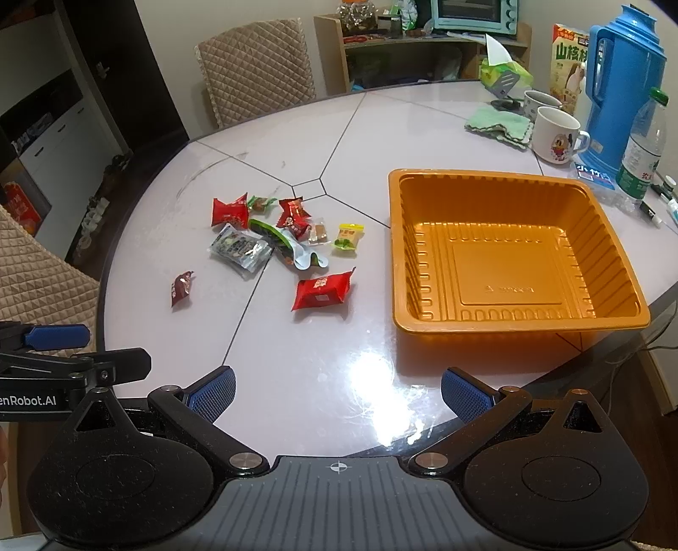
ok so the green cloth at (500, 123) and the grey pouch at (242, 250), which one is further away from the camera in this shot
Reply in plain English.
As for the green cloth at (500, 123) and the grey pouch at (242, 250), the farther away is the green cloth.
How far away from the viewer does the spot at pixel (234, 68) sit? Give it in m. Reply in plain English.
The estimated depth of the spot at pixel (234, 68) from the camera is 0.973 meters.
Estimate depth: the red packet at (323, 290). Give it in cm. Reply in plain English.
Along the camera's viewing axis, the red packet at (323, 290) is 31.4 centimeters out.
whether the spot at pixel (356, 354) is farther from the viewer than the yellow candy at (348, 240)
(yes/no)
No
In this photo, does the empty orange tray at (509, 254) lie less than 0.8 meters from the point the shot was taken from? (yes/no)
Yes
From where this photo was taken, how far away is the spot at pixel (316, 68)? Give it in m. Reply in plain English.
Looking through the camera, the spot at pixel (316, 68) is about 1.248 meters away.
